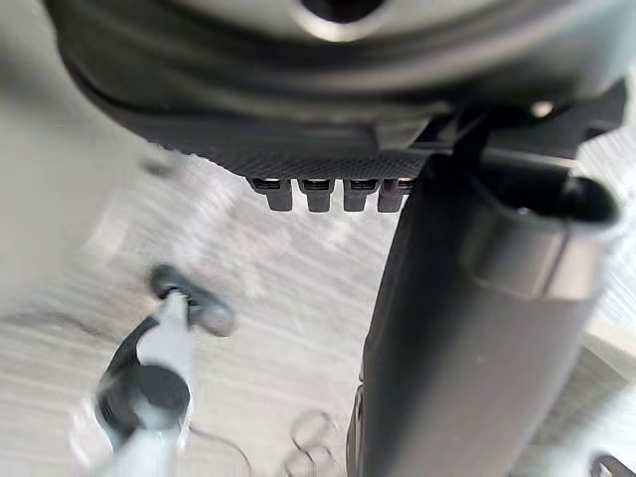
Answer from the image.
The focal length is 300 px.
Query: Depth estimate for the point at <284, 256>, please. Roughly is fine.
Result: It's about 0.68 meters away.
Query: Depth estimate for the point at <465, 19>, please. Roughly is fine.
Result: It's about 0.04 meters away.
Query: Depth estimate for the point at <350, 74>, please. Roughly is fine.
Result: It's about 0.04 meters away.
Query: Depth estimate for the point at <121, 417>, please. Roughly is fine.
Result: It's about 0.33 meters away.
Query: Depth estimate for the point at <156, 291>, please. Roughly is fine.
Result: It's about 0.59 meters away.
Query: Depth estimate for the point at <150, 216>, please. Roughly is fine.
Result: It's about 0.56 meters away.
